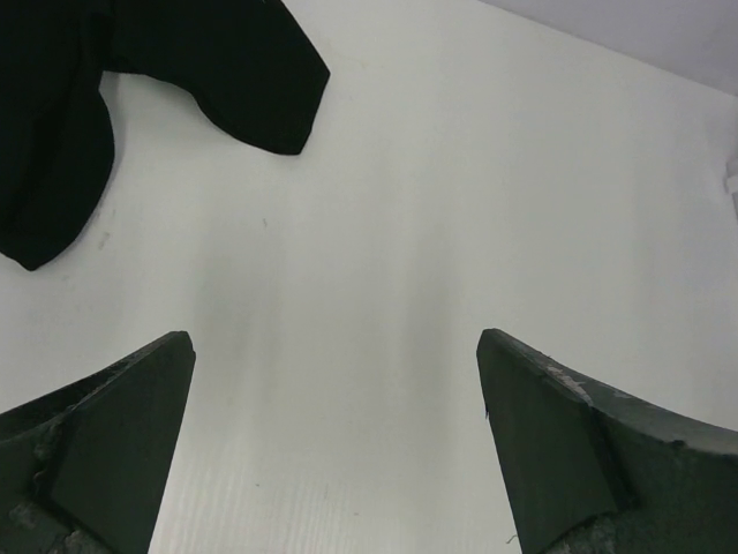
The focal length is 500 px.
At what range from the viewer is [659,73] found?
45.7 cm

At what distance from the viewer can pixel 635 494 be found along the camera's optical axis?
73 millimetres

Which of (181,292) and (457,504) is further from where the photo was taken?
(457,504)

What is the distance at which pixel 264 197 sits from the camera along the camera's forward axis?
30.2cm

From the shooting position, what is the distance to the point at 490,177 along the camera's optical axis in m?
0.364

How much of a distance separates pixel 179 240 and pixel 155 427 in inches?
7.21

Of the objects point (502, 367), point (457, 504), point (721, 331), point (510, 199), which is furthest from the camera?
point (721, 331)

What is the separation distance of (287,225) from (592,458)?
0.797 feet

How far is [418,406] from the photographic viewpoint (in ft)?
1.001

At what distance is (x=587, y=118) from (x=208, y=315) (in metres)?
0.336

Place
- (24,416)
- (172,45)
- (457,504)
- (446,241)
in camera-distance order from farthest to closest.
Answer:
(446,241) → (457,504) → (172,45) → (24,416)

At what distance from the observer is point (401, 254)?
325 mm

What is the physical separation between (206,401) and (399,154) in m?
0.202

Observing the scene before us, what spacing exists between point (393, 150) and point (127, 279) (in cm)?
18.9

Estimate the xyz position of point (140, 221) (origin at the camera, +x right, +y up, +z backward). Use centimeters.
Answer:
(-12.9, 3.2, -27.4)

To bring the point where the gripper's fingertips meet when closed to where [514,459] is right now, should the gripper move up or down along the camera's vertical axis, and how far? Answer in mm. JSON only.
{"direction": "down", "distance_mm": 25}

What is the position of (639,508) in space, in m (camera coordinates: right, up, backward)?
(0.038, -0.033, -0.072)

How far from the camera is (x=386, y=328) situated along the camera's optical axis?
0.310 m

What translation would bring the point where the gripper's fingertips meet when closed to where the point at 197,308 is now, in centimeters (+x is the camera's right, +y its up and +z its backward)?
(-8.6, 0.1, -12.5)

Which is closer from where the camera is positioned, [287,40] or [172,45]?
[172,45]

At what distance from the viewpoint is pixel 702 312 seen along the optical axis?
0.406m

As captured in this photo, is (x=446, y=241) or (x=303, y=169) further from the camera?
(x=446, y=241)

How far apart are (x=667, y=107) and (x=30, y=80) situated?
48.2cm

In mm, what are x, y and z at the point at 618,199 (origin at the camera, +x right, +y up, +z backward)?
(196, 62, -403)

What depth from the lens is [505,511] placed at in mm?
308

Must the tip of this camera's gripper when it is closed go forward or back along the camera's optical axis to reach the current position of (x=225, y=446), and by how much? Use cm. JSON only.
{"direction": "forward", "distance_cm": 11.3}

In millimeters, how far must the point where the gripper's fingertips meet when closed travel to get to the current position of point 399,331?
167
